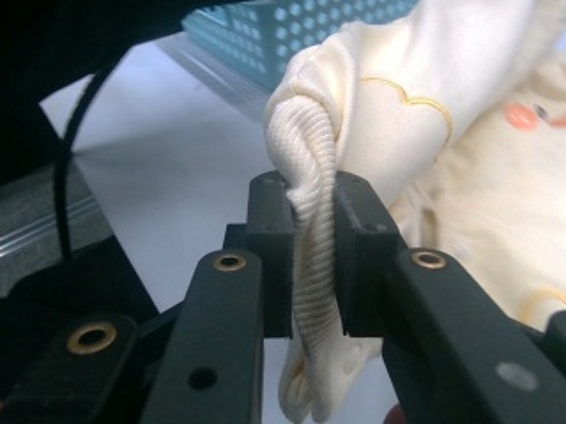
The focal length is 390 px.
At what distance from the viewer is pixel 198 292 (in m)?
0.066

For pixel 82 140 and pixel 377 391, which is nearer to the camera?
pixel 377 391

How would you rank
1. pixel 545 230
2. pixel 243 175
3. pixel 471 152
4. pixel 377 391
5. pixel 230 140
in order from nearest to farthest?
pixel 377 391 → pixel 545 230 → pixel 471 152 → pixel 243 175 → pixel 230 140

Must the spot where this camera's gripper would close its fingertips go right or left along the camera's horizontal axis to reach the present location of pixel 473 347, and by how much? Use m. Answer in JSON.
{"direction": "right", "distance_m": 0.019}

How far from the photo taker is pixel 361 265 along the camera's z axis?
8.1cm

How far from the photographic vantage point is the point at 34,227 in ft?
4.086

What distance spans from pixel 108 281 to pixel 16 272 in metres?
1.065

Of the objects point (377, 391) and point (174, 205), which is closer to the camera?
point (377, 391)

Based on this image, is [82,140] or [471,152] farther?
[82,140]

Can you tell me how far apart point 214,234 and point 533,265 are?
0.573 ft

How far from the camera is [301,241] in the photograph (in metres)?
0.098

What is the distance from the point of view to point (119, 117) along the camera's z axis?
1.154 ft

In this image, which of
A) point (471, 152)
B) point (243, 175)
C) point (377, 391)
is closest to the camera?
point (377, 391)

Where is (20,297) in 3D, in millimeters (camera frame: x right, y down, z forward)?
(-211, 69, 304)

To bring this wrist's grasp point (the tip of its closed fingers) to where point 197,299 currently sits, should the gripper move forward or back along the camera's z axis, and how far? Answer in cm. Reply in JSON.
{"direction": "back", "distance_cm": 4.9}

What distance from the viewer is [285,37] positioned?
0.338m

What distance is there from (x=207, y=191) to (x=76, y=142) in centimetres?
14.6

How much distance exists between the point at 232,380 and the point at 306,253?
5.2 centimetres

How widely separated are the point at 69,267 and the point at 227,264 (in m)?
0.294

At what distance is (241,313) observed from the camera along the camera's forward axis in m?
0.061

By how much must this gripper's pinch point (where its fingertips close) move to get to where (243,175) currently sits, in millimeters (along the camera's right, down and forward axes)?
(-36, -33, 167)

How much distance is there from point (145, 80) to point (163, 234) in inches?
8.92

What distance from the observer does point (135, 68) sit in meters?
0.422

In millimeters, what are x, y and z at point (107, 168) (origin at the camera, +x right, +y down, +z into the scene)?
(-138, -34, 300)

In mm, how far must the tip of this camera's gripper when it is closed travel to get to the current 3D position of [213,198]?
163

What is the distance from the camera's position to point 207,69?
402mm

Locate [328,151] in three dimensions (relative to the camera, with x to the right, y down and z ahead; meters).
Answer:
(0.012, -0.016, 0.103)
